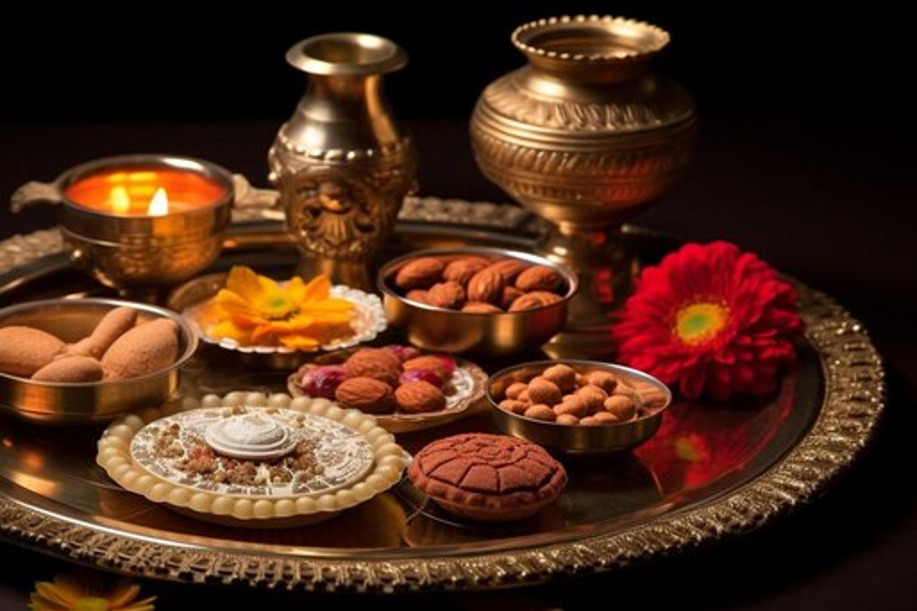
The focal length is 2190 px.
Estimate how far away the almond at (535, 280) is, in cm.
213.3
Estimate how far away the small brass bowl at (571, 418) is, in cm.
189.4
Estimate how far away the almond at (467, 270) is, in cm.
214.8
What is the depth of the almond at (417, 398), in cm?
197.5
